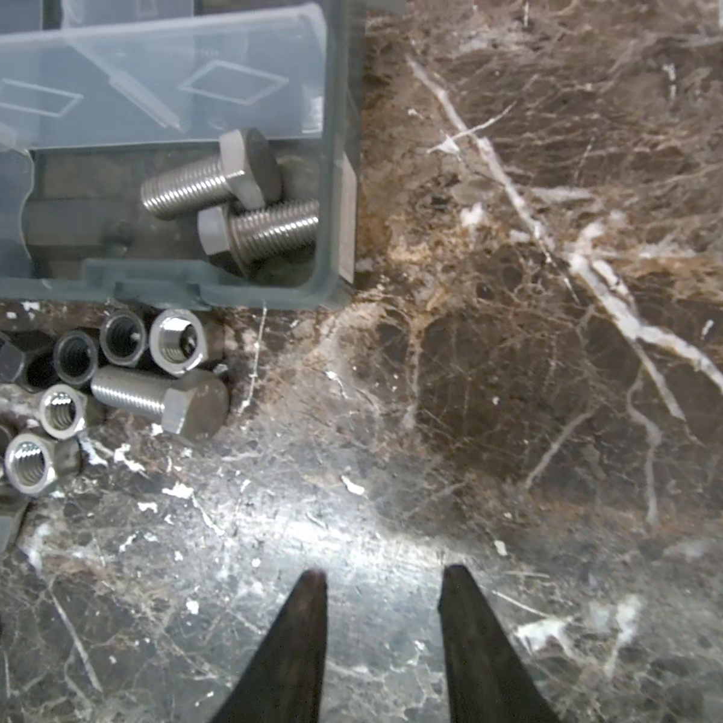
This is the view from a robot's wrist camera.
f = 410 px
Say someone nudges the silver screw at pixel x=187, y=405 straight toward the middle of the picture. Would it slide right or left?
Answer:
right
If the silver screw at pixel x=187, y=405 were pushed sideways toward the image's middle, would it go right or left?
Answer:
right
